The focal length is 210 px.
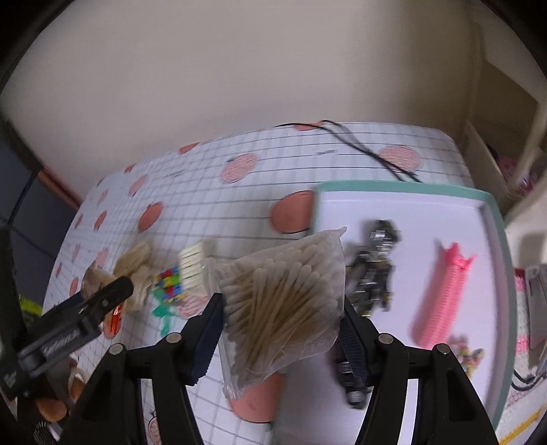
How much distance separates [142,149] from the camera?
57.9cm

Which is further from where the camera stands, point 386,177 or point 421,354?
point 386,177

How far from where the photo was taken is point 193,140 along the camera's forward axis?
460 millimetres

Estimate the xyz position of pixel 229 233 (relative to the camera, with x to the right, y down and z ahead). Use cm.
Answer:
(-6.4, -1.0, 27.7)

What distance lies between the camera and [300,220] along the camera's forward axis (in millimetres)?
255

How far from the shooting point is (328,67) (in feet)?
0.943

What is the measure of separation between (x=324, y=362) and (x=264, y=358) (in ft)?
0.347

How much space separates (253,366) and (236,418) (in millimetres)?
143

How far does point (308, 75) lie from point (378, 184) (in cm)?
28.3

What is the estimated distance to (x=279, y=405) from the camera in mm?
159

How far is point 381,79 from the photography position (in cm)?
27.3

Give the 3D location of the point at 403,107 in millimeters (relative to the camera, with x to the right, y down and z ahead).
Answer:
(258, -273, 306)

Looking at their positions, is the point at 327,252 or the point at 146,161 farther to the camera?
the point at 146,161

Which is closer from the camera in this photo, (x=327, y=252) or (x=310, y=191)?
(x=327, y=252)

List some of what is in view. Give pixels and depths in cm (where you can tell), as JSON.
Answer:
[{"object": "teal-rimmed white tray", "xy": [403, 187], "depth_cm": 20.4}, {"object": "white ribbed strip", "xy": [195, 265], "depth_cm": 21.0}, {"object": "black cable", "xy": [362, 147]}]

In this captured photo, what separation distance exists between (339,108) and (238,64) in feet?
0.758

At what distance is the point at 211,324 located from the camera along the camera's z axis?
0.288 feet

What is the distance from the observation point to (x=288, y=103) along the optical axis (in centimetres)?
38.4
